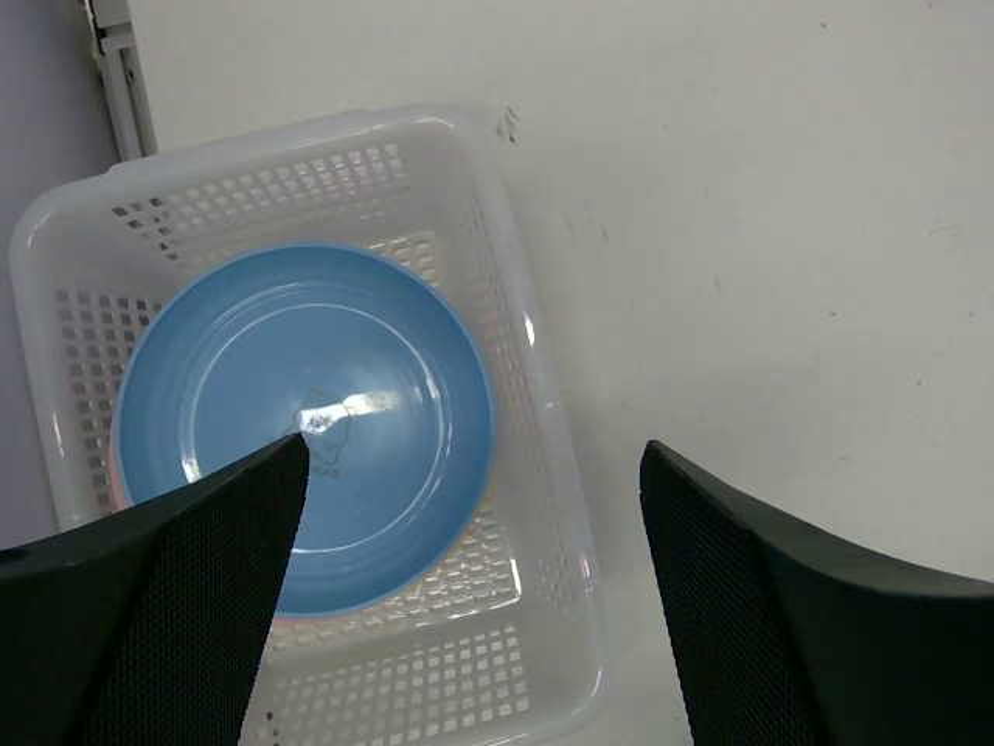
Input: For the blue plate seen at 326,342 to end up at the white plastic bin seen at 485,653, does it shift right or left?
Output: Right.
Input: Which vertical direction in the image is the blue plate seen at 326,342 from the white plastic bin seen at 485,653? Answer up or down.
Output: Up.
